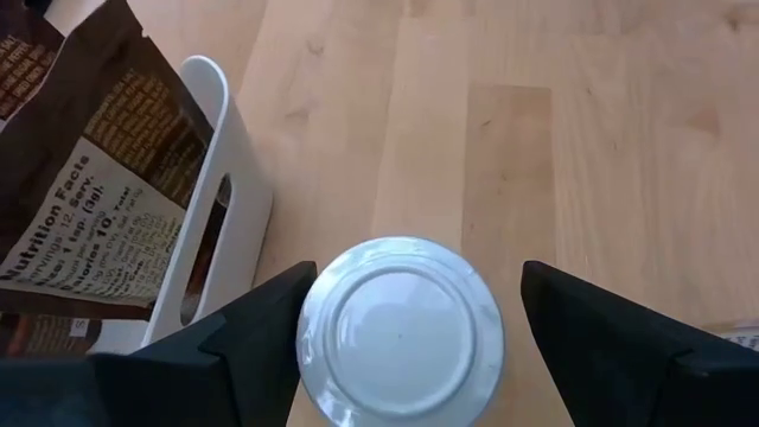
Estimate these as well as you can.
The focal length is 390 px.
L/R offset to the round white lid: 0.7 centimetres to the left.
